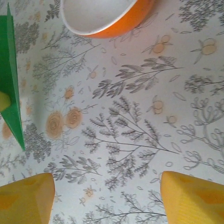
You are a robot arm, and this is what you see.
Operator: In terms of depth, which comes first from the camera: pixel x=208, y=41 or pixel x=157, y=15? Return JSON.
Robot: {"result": "pixel x=208, y=41"}
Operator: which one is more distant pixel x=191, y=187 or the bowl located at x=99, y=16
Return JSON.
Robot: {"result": "bowl located at x=99, y=16"}
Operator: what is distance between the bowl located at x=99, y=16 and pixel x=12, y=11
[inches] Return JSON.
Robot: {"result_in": 12.3}
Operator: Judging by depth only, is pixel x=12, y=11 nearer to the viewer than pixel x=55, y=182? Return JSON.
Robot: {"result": false}
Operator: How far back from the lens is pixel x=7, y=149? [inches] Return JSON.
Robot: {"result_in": 13.5}
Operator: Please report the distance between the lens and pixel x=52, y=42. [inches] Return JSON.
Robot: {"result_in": 11.8}
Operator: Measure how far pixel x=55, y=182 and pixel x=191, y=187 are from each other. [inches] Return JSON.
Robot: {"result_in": 8.9}
